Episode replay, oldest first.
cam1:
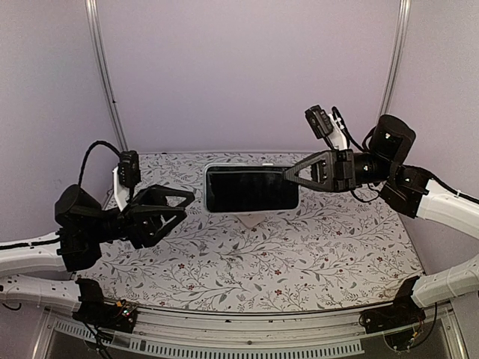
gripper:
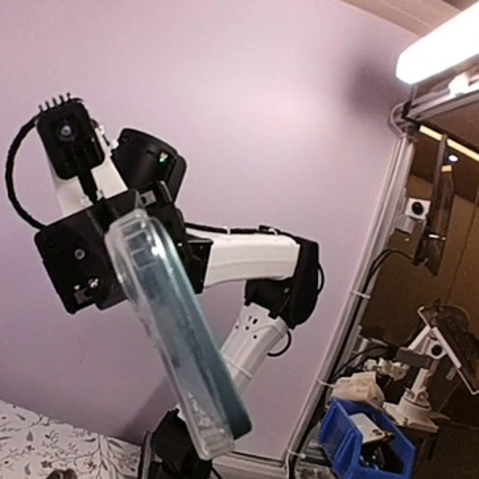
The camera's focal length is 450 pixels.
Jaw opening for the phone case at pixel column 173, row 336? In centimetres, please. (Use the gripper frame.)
About 1.5 centimeters.

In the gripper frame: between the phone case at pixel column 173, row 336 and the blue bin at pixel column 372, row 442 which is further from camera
I think the blue bin.

